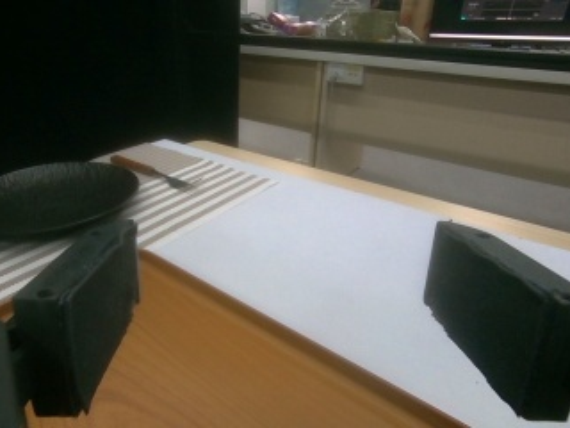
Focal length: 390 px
> How much distance separates the camera from pixel [255, 223] in millimeters?
Roughly 460 millimetres.
> Give the 3D distance separating pixel [255, 223] and pixel [471, 113]. Measure in millimeters.
Roughly 874 millimetres.
> Estimate the camera's range to pixel [4, 186]. Measure in millimeters.
Roughly 461 millimetres.
> What's the depth of pixel [24, 202] in this frame in millimeters?
Roughly 452 millimetres.
> Compute the depth of pixel [412, 330] in camera coordinates. Measure in millimeters.
Roughly 320 millimetres.
> Estimate the distance from the camera to pixel [417, 100]. Measure in millimeters.
Roughly 1148 millimetres.
